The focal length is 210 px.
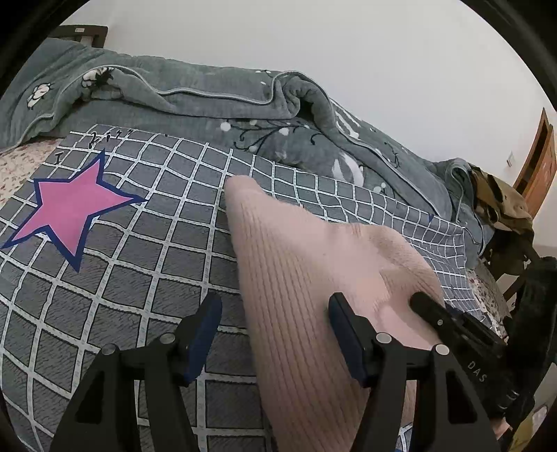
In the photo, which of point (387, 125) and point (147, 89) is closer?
point (147, 89)

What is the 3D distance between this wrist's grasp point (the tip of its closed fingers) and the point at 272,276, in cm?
1.4

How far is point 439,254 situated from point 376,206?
0.931 feet

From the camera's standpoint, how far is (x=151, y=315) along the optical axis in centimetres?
13.0

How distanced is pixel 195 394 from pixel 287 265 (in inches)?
4.18

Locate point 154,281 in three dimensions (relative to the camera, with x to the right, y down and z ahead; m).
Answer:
(-0.097, 0.032, 0.151)

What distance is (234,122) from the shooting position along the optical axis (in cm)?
34.9

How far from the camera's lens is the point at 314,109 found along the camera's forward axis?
376 millimetres

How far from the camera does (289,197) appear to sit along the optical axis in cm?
34.6

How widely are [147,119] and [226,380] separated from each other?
0.39m

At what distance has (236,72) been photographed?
1.190 feet

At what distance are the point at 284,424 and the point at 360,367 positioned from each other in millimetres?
55

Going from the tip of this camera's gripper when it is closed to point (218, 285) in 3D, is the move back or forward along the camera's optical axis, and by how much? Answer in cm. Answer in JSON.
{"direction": "forward", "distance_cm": 4.7}

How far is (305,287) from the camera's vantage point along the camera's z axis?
0.13 metres

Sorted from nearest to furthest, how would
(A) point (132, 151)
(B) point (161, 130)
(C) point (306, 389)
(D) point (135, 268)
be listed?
(C) point (306, 389) < (D) point (135, 268) < (A) point (132, 151) < (B) point (161, 130)

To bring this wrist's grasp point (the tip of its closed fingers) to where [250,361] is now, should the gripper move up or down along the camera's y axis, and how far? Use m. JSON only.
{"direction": "down", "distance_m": 0.051}

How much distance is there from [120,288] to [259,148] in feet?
1.10

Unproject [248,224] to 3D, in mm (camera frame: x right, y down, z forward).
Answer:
(-21, -14, 173)

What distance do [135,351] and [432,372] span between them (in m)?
0.11

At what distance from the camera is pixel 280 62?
560mm

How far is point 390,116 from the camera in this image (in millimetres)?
663

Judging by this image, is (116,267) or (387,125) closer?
(116,267)

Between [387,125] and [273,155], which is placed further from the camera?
[387,125]

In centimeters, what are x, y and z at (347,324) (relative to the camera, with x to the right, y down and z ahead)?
(3.3, 3.8, 8.9)

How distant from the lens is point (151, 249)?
0.567ft

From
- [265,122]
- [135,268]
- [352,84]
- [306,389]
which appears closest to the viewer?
[306,389]

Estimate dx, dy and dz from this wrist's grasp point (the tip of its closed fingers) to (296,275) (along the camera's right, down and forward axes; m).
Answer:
(0.014, -0.013, 0.007)
